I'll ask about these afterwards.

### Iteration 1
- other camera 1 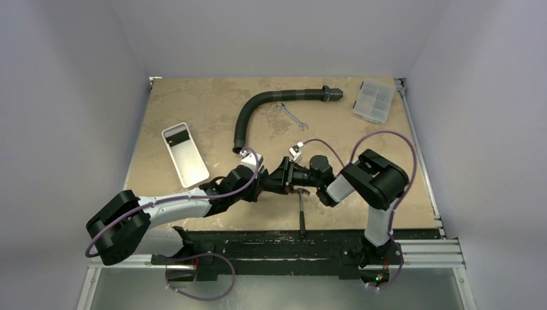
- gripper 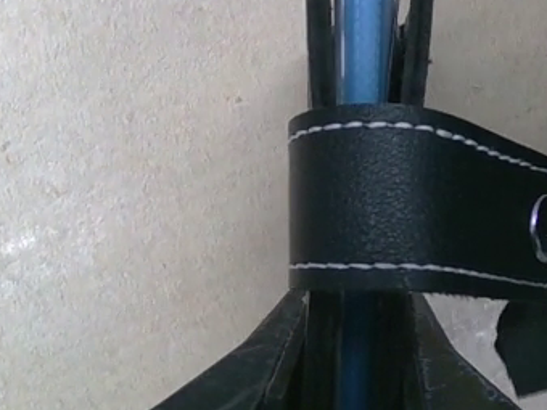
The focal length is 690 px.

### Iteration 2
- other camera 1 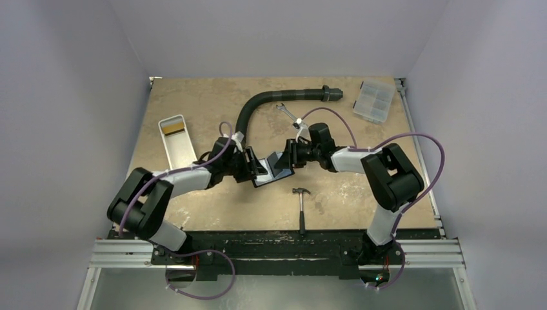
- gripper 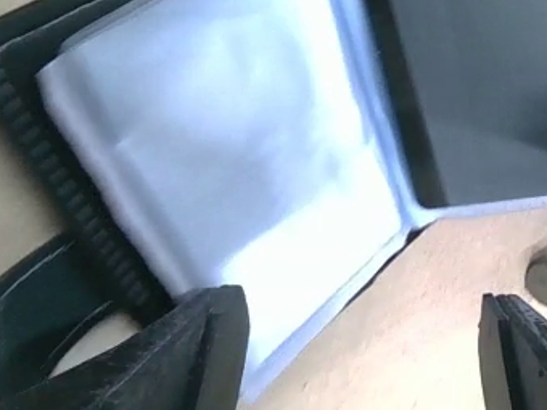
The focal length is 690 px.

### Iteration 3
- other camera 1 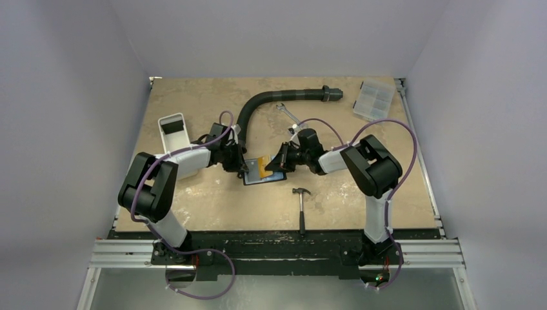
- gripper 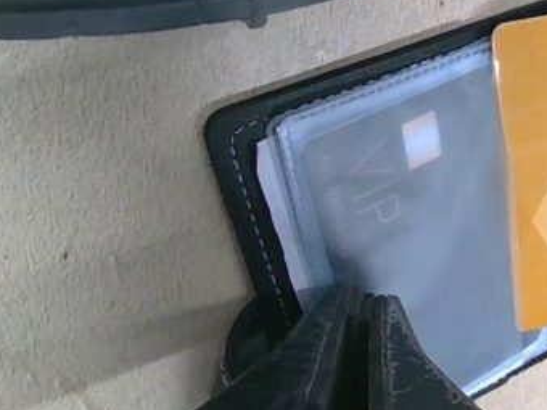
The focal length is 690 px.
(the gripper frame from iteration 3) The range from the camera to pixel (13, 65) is one hundred sixteen millimetres.
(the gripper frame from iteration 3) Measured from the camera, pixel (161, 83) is one hundred twenty-four millimetres away.
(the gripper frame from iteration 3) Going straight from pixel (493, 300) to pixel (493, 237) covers eighteen millimetres.
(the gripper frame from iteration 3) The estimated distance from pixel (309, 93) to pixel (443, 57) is thirty millimetres.
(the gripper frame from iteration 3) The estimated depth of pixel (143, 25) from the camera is sixty-six millimetres.
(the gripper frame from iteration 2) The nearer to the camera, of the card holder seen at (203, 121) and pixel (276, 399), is the card holder seen at (203, 121).
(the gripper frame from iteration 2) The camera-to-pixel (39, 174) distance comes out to one hundred thirty-five millimetres.
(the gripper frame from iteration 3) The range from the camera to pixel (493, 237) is one hundred fifty-seven millimetres.
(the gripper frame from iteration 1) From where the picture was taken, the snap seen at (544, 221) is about ninety-nine millimetres away.
